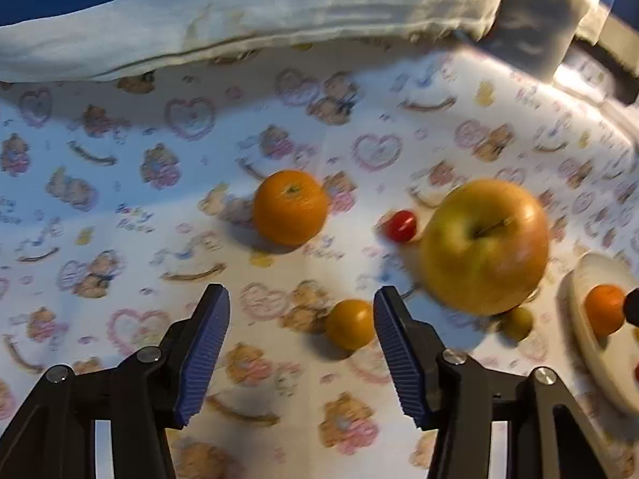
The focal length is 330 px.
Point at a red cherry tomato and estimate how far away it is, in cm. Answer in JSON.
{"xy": [400, 224], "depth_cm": 23.6}
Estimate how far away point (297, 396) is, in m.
0.15
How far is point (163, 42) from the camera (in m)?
0.13
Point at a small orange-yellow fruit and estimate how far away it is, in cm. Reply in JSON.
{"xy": [350, 324], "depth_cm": 16.0}
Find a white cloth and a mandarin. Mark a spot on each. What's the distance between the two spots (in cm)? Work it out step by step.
White cloth: pixel (97, 191), depth ≈ 21.8 cm
Mandarin: pixel (291, 207), depth ≈ 20.2 cm
Offset in the image plane ≈ 15.0 cm
Depth offset = 21.8 - 20.2 = 1.6 cm
Distance = sqrt(offset in the image plane^2 + depth offset^2) = sqrt(15.0^2 + 1.6^2) = 15.1 cm
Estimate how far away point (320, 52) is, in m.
0.18
